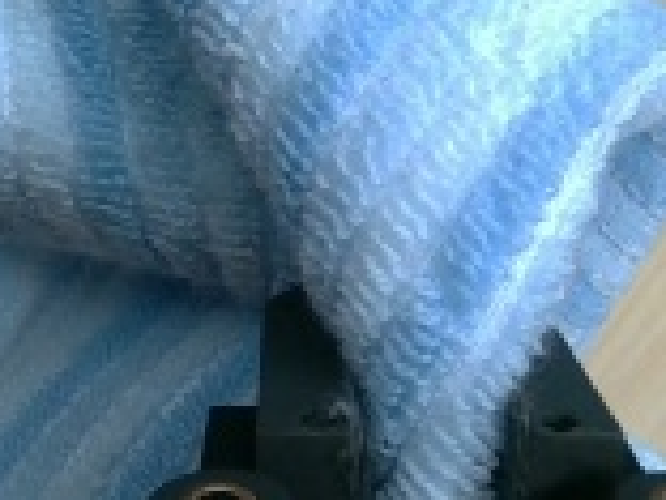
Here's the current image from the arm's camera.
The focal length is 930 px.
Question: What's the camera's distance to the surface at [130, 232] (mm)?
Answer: Maybe 109 mm.

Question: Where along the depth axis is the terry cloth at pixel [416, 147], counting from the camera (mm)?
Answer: 85 mm, roughly.

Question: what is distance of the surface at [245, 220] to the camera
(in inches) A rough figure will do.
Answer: It's 4 in away.

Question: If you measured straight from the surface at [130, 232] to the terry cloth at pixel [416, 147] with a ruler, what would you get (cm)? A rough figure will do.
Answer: Roughly 4 cm in a straight line.

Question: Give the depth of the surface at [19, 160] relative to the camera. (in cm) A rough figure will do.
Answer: It's about 11 cm away.

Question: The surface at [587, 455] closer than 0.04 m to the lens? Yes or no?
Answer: no

